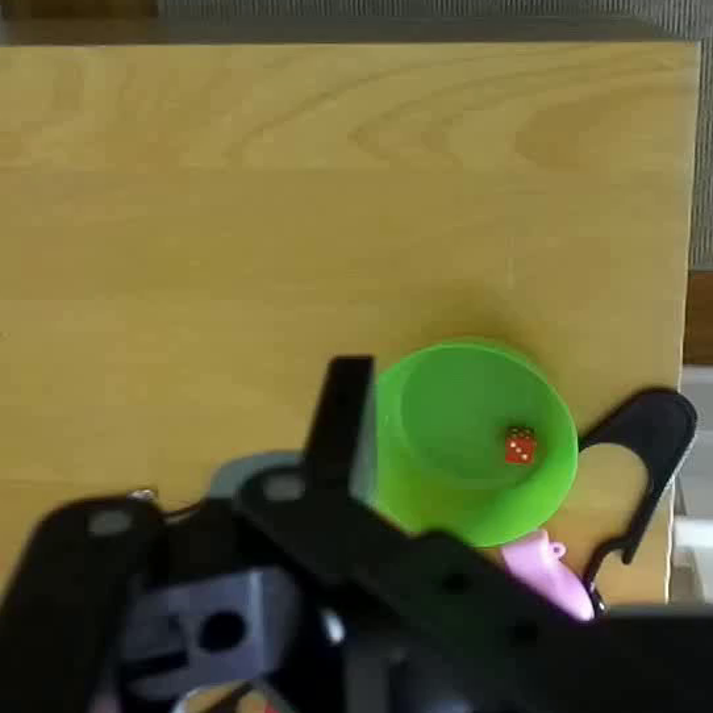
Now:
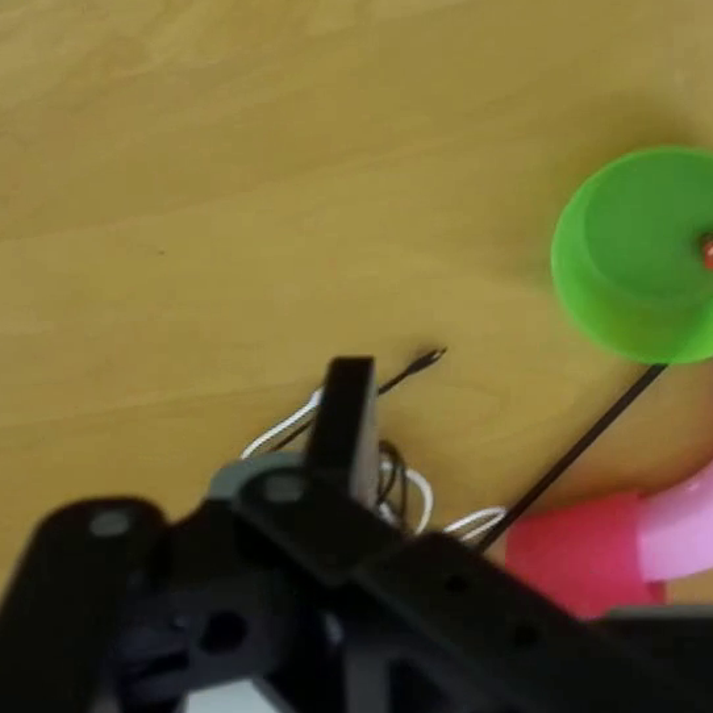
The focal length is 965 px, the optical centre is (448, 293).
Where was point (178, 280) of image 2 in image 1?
[10, 364]
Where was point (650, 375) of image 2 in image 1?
hidden
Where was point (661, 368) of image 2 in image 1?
hidden
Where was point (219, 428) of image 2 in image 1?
[21, 514]
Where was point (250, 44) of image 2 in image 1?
[123, 163]
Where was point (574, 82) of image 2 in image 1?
[415, 263]
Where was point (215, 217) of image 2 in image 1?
[58, 313]
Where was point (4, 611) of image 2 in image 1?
on the gripper
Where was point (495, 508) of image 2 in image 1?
hidden
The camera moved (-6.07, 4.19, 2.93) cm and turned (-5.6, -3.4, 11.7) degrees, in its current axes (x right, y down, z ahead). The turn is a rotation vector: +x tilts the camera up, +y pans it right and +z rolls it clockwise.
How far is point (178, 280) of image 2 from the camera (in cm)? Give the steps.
Same point in image 1: (10, 364)
Lens distortion: small
With the camera's turn undone = (10, 364) rotated by (5.6, 3.4, -11.7) degrees = (93, 349)
Shift in x = 93 - 178 = -85 px
Pixels from centre = 93 - 448 = -355 px
Depth = (focal length * move right - pixels from centre * move ahead) / shift = (965 * (-6.07) - (-355) * 2.93) / (-85) = (-5857.55 - (-1040.15)) / (-85) = -4817.4 / (-85) = 56.7 cm
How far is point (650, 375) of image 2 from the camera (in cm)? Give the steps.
Same point in image 1: hidden, so can't triangulate
Estimated depth ≈ 56.5 cm
